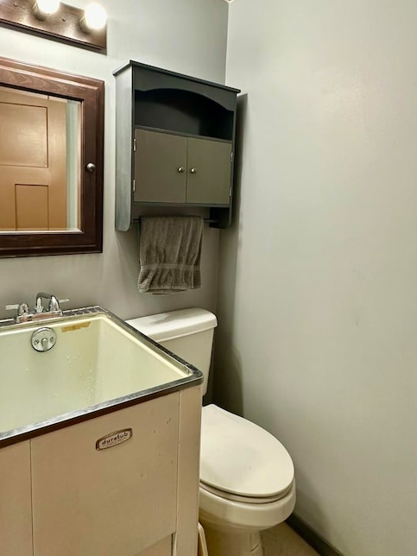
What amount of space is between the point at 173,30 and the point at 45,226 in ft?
3.38

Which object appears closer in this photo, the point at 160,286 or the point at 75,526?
the point at 75,526

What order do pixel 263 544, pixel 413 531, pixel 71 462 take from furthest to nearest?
1. pixel 263 544
2. pixel 413 531
3. pixel 71 462

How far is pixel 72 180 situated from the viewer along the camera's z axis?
1440 millimetres

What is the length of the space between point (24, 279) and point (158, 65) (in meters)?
1.06

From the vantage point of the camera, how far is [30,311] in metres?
1.39

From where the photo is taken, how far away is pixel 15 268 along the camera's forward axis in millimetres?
1369

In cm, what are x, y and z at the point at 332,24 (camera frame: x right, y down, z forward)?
(45, -91, 128)

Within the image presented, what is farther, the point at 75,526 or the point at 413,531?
the point at 413,531

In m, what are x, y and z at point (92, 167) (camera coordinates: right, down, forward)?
(-0.47, -0.45, 1.45)

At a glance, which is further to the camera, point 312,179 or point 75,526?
point 312,179

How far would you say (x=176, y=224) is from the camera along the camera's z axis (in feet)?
5.45

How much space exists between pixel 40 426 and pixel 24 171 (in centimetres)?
95

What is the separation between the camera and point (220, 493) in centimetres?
122

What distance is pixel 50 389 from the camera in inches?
53.3

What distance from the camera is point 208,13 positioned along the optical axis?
1650mm

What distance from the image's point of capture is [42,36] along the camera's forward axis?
1.27 metres

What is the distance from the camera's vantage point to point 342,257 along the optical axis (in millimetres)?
1362

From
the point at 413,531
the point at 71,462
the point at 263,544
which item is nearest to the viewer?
the point at 71,462

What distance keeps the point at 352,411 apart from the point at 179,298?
89 cm

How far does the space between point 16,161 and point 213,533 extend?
151cm

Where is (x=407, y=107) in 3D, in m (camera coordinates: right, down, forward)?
(0.61, -0.52, 1.12)

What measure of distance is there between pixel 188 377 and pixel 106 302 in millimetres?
726
